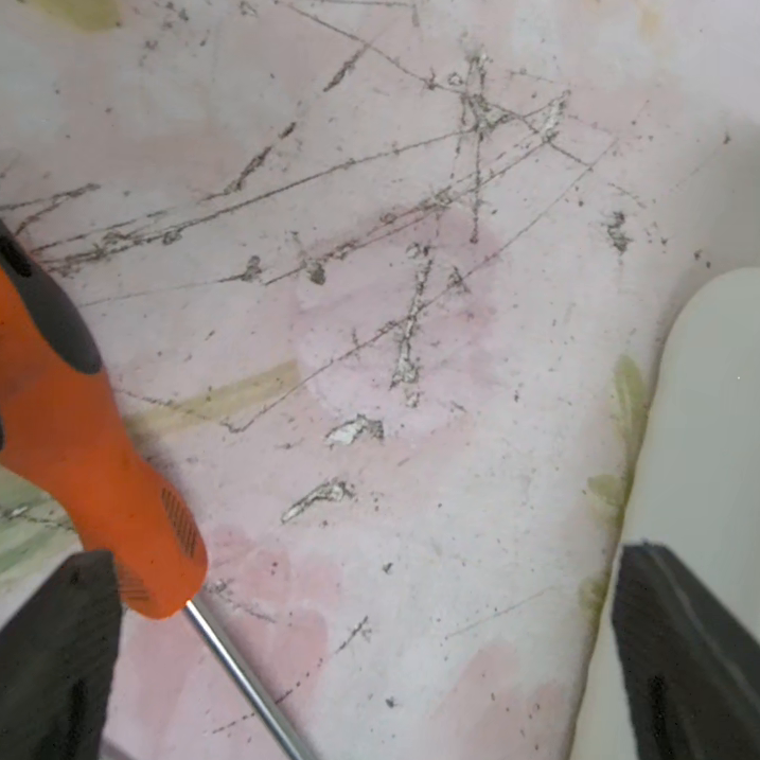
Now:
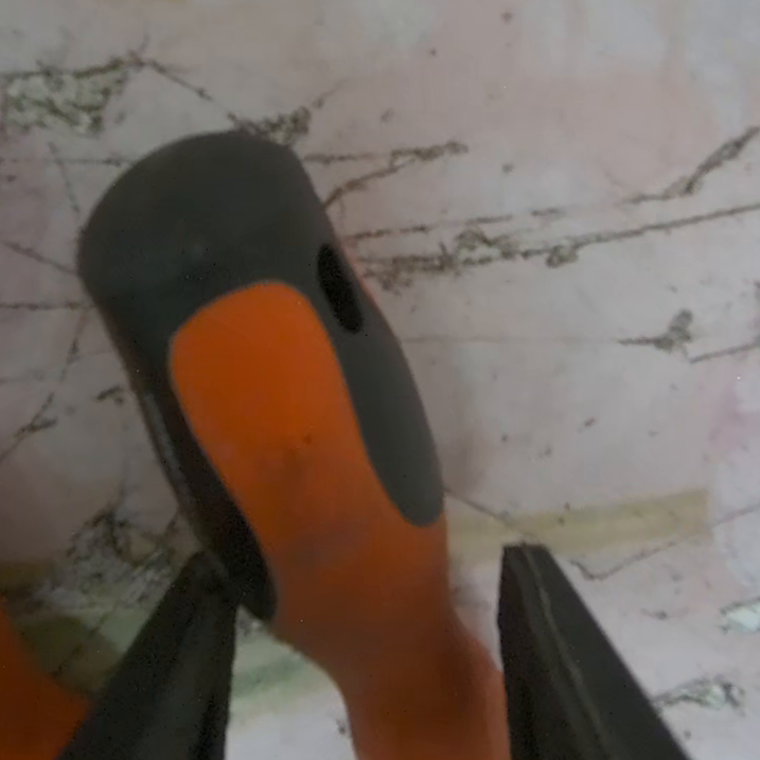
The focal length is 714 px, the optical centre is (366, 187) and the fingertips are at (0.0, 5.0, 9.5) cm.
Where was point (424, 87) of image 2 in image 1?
[66, 156]
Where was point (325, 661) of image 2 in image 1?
[42, 468]
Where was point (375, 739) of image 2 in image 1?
[100, 534]
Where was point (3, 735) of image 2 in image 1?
out of view
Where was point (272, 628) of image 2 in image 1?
[3, 458]
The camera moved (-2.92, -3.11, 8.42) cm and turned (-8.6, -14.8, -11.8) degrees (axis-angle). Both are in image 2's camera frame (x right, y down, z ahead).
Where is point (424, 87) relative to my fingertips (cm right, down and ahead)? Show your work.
Same point in image 1: (66, 156)
Lens distortion: small
With the camera's turn undone = (66, 156) rotated by (8.6, 14.8, 11.8) degrees = (283, 13)
Parallax in x = 283 - 424 = -141 px
Pixels from centre = 283 - 366 = -83 px
Depth = (focal length * move right - pixels from centre * move ahead) / parallax = (714 * (-2.92) - (-83) * 8.42) / (-141) = (-2084.88 - (-698.86)) / (-141) = -1386.02 / (-141) = 9.8 cm
Right of the camera = (x - centre x) * depth / focal length = (424 - 366) * 9.8 / 714 = 0.8 cm
Down from the camera = (y - centre y) * depth / focal length = (87 - 187) * 9.8 / 714 = -1.4 cm
From the fingertips = (right, down, depth) - fingertips = (0.8, -1.4, 9.8) - (0.0, 5.0, 9.5) = (0.8, -6.4, 0.3) cm
Would the fingertips close on that exact spot? no
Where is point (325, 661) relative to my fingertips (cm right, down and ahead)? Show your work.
Same point in image 1: (42, 468)
Lens distortion: small
With the camera's turn undone = (42, 468) rotated by (8.6, 14.8, 11.8) degrees = (219, 288)
Parallax in y = 288 - 661 = -373 px
Pixels from centre = 288 - 187 = 101 px
Depth = (focal length * move down - pixels from centre * move ahead) / parallax = (714 * (-3.11) - 101 * 8.42) / (-373) = (-2220.54 - 850.42) / (-373) = -3070.96 / (-373) = 8.2 cm
Right of the camera: about -0.5 cm
Down from the camera: about 5.1 cm
From the fingertips = (right, down, depth) - fingertips = (-0.5, 5.1, 8.2) - (0.0, 5.0, 9.5) = (-0.5, 0.1, -1.3) cm
Would the fingertips close on that exact spot? yes
